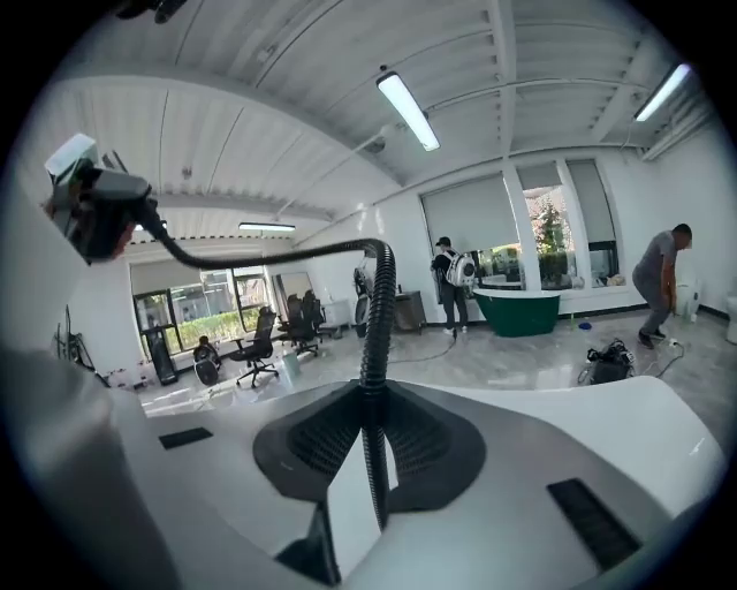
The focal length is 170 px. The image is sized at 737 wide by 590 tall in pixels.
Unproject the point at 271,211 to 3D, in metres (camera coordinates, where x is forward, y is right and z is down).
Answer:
(2.730, -1.879, -1.580)

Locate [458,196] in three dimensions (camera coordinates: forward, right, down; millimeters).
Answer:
(2709, 1555, -1836)

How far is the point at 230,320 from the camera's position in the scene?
3696 millimetres

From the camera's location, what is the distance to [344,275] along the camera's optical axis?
4.194 metres

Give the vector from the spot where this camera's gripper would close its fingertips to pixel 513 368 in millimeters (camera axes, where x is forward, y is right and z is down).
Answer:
(1291, 1414, 662)

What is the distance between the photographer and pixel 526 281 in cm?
230.4

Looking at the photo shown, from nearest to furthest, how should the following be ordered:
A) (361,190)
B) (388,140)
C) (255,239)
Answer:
1. (388,140)
2. (361,190)
3. (255,239)

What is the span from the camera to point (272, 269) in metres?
4.380

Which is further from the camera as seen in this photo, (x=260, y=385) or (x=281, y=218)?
(x=281, y=218)

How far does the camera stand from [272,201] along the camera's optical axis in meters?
2.673

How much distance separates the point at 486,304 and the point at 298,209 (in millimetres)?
3819

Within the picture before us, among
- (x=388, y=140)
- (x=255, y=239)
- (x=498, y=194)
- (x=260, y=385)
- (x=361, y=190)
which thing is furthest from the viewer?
(x=255, y=239)

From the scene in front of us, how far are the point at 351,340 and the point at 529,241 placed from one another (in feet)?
12.039

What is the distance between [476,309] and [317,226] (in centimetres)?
418.0

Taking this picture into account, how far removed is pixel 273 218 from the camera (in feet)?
10.563

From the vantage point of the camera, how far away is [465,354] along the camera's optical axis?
6.411ft

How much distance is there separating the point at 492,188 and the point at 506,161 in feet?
1.740

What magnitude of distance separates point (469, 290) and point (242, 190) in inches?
162.70

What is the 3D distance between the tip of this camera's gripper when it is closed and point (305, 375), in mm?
2563

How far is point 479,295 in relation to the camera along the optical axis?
2264mm

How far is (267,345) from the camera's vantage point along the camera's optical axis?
2.333m

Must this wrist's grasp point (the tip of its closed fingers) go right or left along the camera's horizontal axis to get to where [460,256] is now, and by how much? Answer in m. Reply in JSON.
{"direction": "right", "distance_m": 1.273}

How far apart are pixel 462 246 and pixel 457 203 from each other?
0.792 m

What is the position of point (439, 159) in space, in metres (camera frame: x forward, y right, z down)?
(2.291, 1.075, -2.248)

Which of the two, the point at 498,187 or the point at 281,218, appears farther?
the point at 281,218

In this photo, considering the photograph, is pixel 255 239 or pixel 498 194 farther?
pixel 255 239

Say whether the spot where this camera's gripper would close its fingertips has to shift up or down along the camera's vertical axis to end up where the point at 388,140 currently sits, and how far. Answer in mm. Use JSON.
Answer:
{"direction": "up", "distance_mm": 1795}
